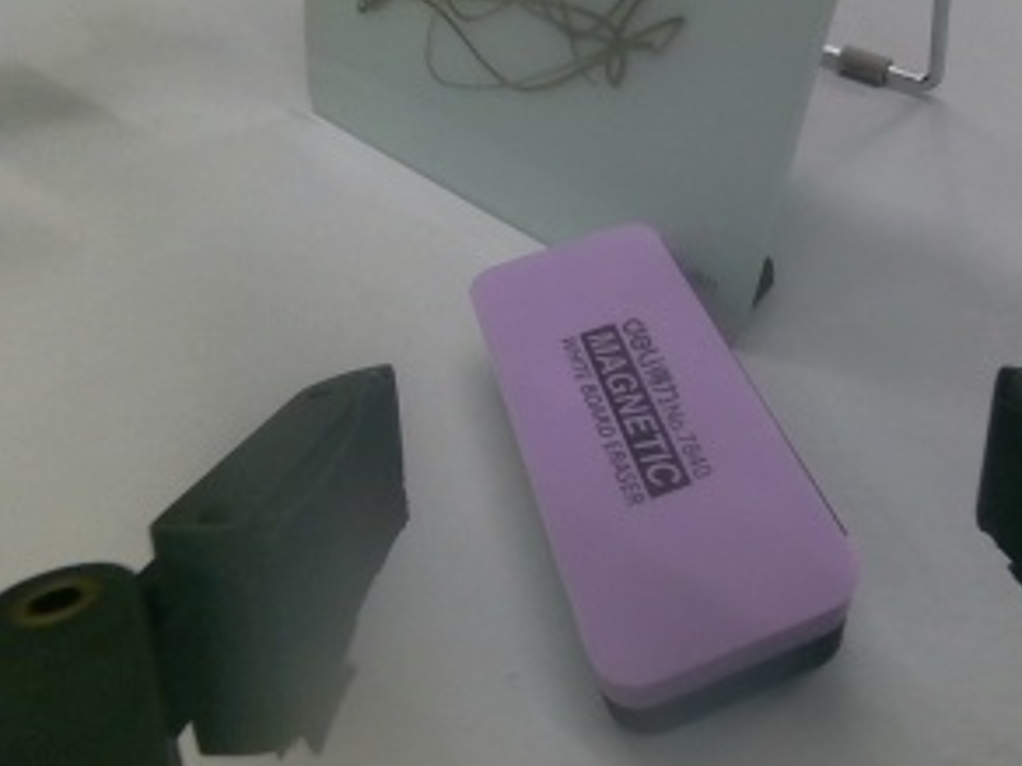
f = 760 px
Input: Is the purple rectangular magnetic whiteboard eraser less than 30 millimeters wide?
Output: no
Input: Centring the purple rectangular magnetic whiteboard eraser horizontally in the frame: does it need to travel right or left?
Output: left
